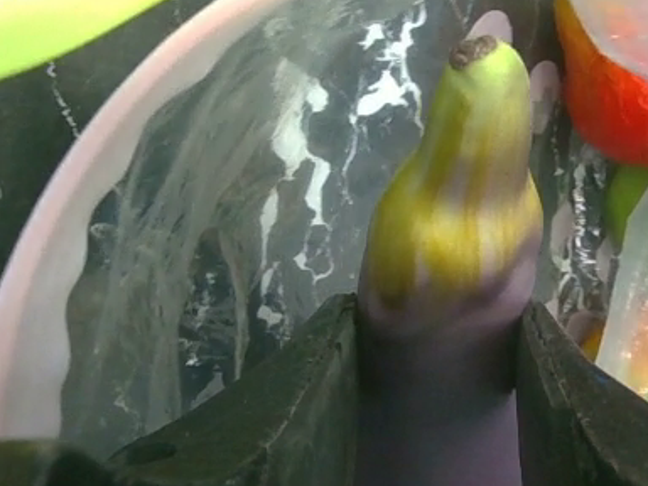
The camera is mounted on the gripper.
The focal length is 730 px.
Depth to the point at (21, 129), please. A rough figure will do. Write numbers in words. six inches
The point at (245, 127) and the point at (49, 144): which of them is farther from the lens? the point at (245, 127)
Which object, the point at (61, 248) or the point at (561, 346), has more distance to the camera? the point at (61, 248)
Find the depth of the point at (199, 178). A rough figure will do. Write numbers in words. seven inches
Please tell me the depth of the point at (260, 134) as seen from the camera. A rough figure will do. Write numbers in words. seven inches
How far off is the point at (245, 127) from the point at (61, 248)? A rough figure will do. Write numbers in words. two inches
